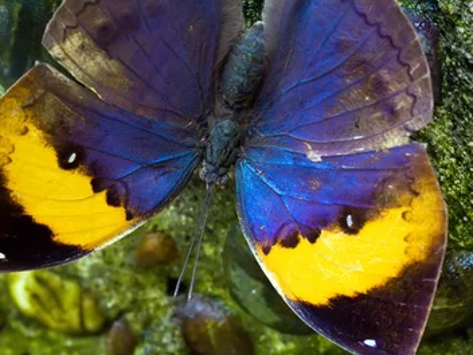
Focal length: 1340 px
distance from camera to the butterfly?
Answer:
~24 cm.
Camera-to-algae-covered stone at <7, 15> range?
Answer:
~26 cm.
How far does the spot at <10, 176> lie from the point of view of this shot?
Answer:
~23 cm.
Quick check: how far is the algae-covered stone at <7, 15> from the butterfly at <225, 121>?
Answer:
~5 cm.
